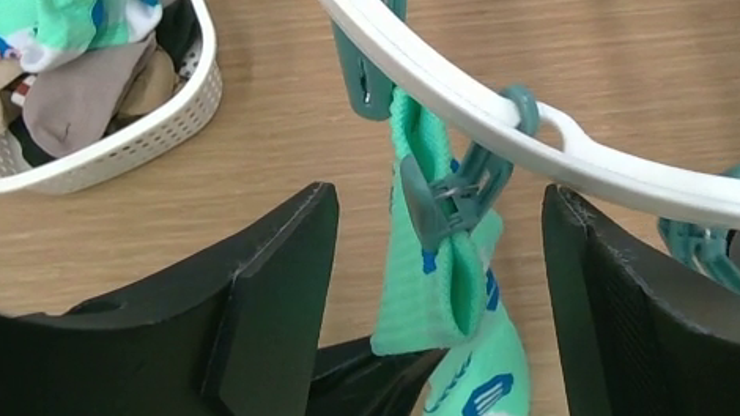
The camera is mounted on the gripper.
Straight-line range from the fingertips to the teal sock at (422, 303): 8 centimetres.
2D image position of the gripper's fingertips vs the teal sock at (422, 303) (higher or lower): Higher.
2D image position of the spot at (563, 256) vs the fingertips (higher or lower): Lower.
